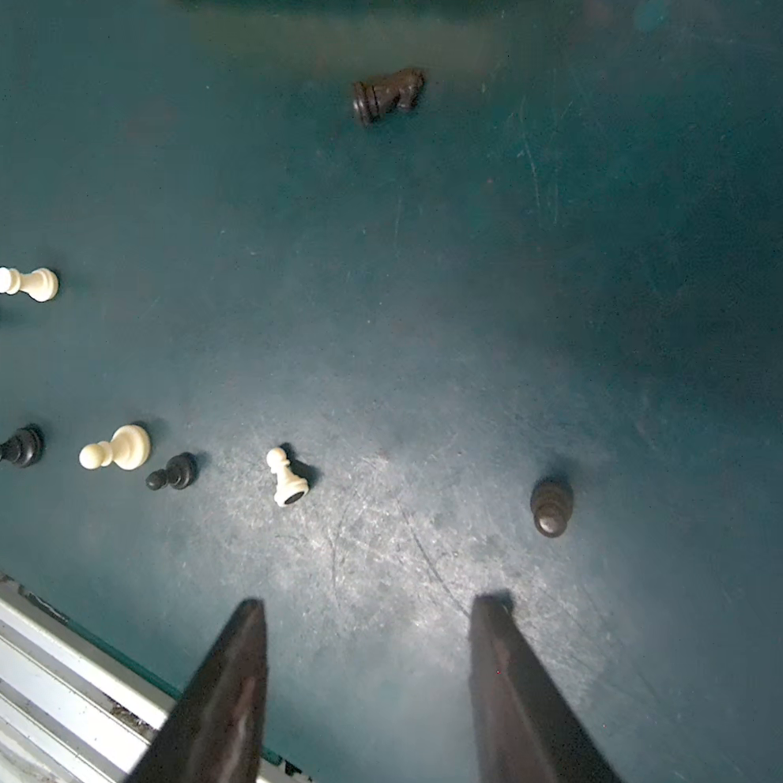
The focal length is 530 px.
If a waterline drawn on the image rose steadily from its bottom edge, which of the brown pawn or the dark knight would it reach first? the brown pawn
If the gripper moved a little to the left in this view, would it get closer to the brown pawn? no
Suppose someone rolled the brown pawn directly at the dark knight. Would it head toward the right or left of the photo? left
